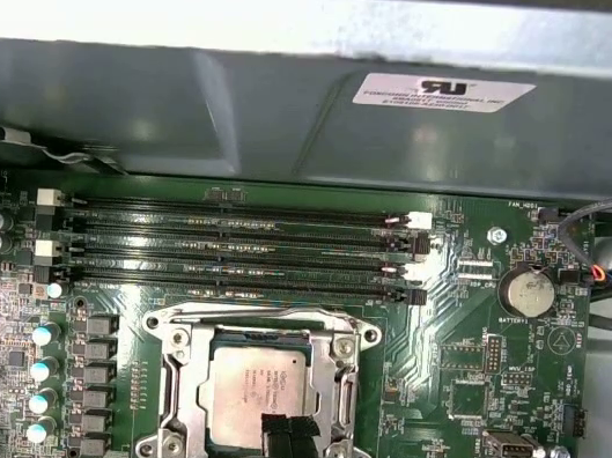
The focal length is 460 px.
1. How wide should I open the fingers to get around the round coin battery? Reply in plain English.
My estimate is 0.023 metres.
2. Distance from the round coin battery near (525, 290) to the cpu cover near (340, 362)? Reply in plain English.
Around 0.084 metres.
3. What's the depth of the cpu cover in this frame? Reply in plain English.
Roughly 0.192 metres.
